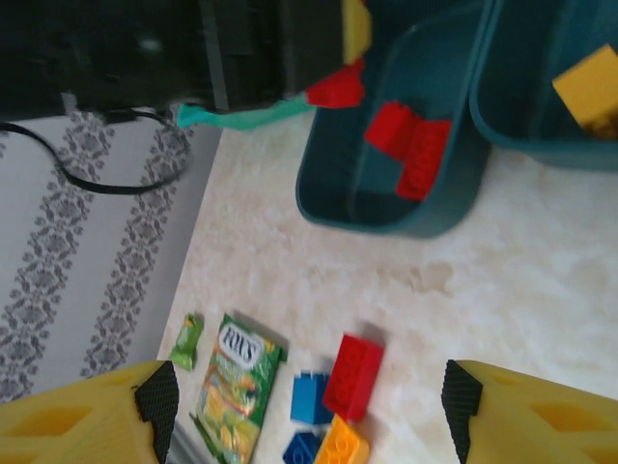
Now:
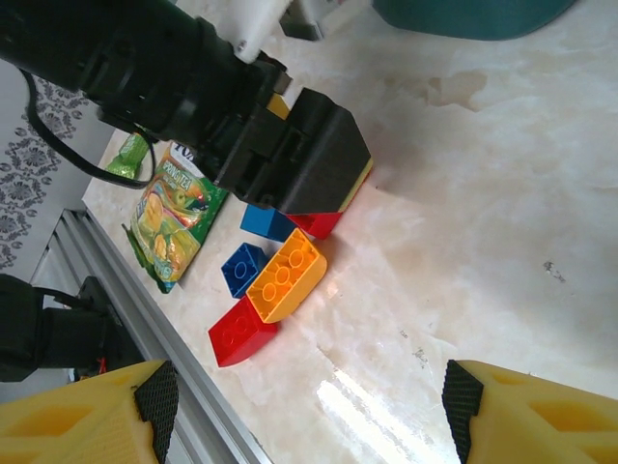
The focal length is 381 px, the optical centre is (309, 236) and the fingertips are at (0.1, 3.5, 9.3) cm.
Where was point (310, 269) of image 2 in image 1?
[355, 454]
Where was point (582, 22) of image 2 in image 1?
[507, 221]
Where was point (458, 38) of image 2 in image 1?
[423, 237]
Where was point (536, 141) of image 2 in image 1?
[504, 322]
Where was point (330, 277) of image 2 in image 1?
[375, 456]
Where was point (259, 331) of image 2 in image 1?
out of view
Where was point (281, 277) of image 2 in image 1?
[333, 463]
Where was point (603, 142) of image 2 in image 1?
[552, 322]
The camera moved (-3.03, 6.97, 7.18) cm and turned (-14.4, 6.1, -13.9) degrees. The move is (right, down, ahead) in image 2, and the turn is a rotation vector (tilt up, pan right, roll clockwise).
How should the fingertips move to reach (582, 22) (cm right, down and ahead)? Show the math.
In image 1: (507, 221)
Lens distortion: small
With the camera's turn undone = (507, 221) rotated by (14.4, -6.1, 13.9) degrees = (472, 169)
Parallax in y = 169 - 22 = 147 px
Pixels from centre = 169 - 236 = -67 px
Depth = (focal length * move down - pixels from centre * move ahead) / parallax = (381 * 6.97 - (-67) * 7.18) / 147 = (2655.57 - (-481.06)) / 147 = 3136.63 / 147 = 21.3 cm
Right of the camera ~ 15.5 cm
Down from the camera ~ -12.0 cm
Offset = (right, down, depth) - fingertips = (15.5, -12.0, 21.3) - (0.1, 3.5, 9.3) = (15.4, -15.5, 12.0) cm
Between the fingers? no
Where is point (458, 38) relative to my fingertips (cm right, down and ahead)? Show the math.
In image 1: (423, 237)
Lens distortion: small
With the camera's turn undone = (423, 237) rotated by (14.4, -6.1, 13.9) degrees = (390, 164)
Parallax in y = 164 - 38 = 126 px
Pixels from centre = 164 - 236 = -72 px
Depth = (focal length * move down - pixels from centre * move ahead) / parallax = (381 * 6.97 - (-72) * 7.18) / 126 = (2655.57 - (-516.96)) / 126 = 3172.53 / 126 = 25.2 cm
Right of the camera ~ 10.0 cm
Down from the camera ~ -13.2 cm
Offset = (right, down, depth) - fingertips = (10.0, -13.2, 25.2) - (0.1, 3.5, 9.3) = (9.9, -16.7, 15.9) cm
Between the fingers? no
